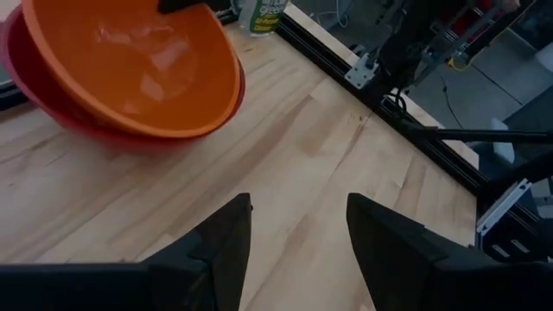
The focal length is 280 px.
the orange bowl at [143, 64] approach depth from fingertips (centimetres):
32.2
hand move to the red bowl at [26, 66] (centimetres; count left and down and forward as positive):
(26.3, -4.7, 19.4)
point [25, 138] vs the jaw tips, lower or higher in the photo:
higher
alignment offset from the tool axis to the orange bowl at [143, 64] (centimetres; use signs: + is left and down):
(20.5, -4.6)
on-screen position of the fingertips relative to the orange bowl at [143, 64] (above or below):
below
